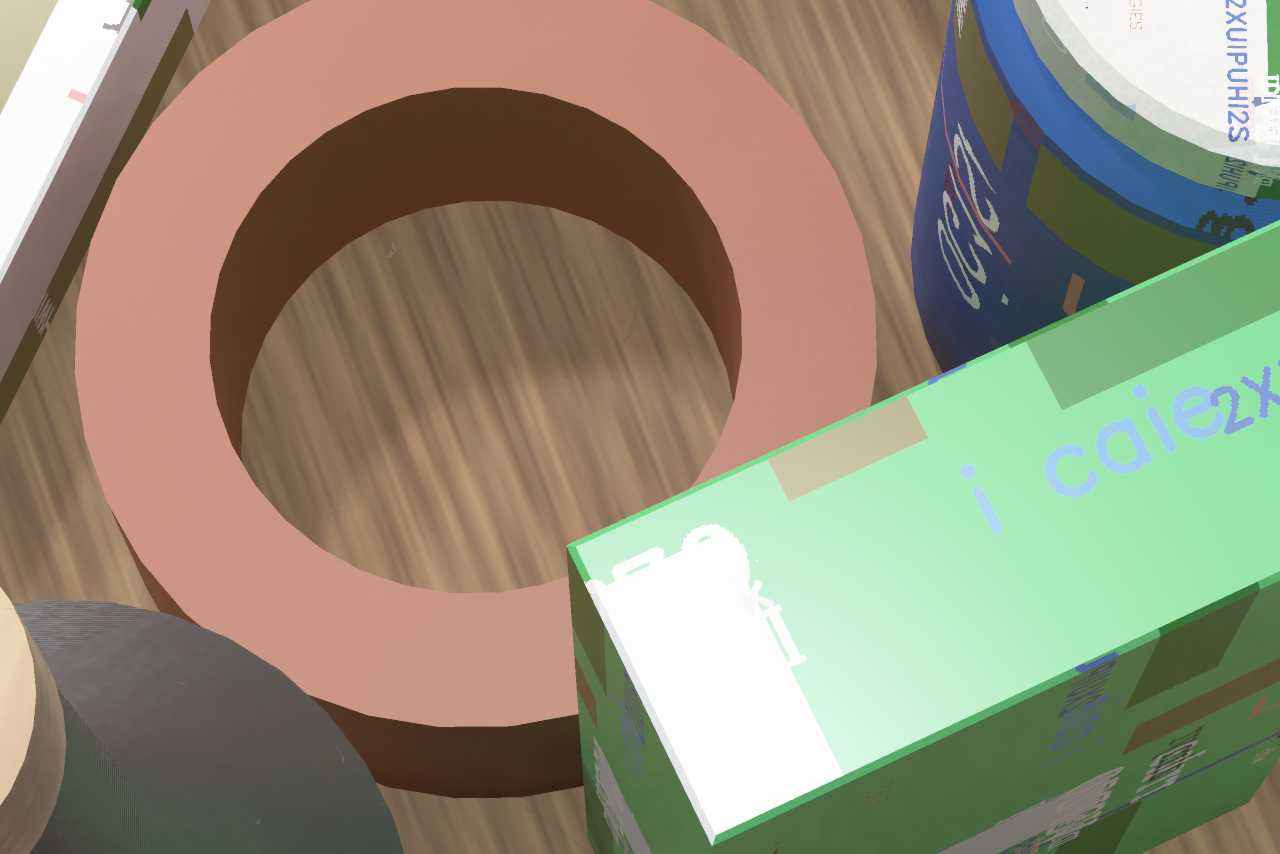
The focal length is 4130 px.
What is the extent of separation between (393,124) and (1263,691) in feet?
0.533

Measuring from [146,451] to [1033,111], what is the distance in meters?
0.144

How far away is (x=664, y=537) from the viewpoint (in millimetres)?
457

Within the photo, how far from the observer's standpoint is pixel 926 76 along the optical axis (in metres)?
0.652

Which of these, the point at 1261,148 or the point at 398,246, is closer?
the point at 1261,148

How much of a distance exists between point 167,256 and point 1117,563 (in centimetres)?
18.6

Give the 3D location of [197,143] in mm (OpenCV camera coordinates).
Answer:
(-64, -41, 597)

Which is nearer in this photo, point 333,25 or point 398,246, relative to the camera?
point 333,25

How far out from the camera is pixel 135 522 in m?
0.581

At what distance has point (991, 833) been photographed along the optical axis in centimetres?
53.0

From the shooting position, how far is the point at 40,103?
61.2 centimetres

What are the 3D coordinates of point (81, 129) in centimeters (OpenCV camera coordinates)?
(-8.3, -4.4, 61.3)

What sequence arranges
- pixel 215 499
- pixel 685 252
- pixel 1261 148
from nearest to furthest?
pixel 1261 148 → pixel 215 499 → pixel 685 252

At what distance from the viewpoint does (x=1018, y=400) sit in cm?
46.1

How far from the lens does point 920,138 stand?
2.128ft

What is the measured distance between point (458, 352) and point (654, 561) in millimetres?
187

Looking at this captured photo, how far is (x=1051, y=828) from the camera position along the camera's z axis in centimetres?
55.0

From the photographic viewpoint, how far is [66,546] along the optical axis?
2.066 ft

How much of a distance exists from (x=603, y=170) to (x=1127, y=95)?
14.0cm

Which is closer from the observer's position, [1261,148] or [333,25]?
[1261,148]

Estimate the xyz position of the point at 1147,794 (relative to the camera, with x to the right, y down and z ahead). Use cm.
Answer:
(6.9, 5.0, 56.1)

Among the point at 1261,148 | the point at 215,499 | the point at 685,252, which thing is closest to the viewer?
the point at 1261,148

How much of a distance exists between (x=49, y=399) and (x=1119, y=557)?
0.759ft
